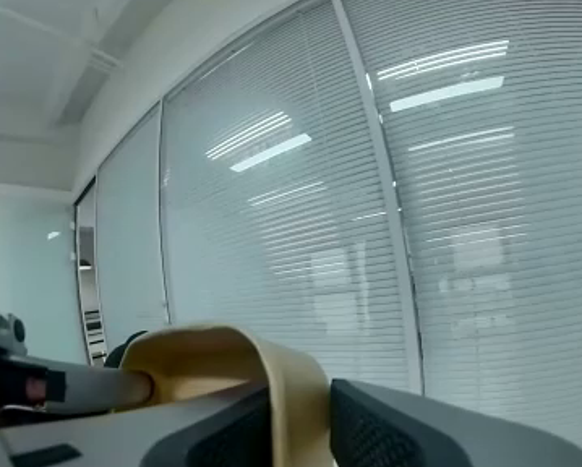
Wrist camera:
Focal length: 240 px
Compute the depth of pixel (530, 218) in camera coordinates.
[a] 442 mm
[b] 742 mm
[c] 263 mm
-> a
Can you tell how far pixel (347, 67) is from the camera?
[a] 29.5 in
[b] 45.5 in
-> a
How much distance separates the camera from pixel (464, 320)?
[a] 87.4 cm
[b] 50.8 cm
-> b
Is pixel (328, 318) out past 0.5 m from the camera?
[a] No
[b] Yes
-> b
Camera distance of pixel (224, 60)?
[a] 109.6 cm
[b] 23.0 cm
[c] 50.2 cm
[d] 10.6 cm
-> a
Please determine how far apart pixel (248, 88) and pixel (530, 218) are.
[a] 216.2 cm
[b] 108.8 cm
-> b
